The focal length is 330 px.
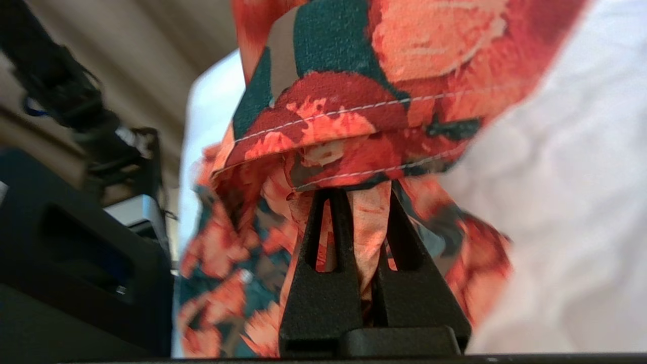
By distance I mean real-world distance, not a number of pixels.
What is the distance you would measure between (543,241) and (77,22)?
139.6 centimetres

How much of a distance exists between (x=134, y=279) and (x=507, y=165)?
0.482 m

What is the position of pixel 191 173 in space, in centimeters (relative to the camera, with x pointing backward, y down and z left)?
(-58.1, -1.6, 23.8)

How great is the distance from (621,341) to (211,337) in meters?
0.366

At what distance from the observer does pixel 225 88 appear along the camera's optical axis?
2.200 ft

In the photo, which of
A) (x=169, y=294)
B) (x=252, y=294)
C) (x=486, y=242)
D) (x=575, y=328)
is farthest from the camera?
(x=169, y=294)

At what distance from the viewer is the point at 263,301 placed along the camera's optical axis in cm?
35.4

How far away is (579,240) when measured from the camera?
0.859 feet

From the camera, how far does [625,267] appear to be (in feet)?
0.786

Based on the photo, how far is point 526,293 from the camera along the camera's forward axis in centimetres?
25.9

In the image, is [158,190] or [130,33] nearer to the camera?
[158,190]

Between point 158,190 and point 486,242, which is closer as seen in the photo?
point 486,242

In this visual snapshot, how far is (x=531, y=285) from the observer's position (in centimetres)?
26.1

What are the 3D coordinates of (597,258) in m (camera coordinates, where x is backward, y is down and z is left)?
(-0.250, 0.060, -0.214)

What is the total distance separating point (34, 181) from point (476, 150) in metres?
0.457

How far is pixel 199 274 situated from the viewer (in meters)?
0.427

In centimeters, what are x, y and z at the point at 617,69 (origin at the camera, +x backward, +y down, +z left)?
(-32.2, -11.4, -29.4)

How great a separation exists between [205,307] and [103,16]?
44.89 inches

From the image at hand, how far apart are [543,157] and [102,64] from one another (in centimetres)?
139.4

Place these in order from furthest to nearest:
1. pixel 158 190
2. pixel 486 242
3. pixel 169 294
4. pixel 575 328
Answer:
pixel 158 190, pixel 169 294, pixel 486 242, pixel 575 328

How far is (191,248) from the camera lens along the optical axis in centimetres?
47.4

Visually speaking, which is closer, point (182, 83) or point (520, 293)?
point (520, 293)

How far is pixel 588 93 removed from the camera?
0.322 metres
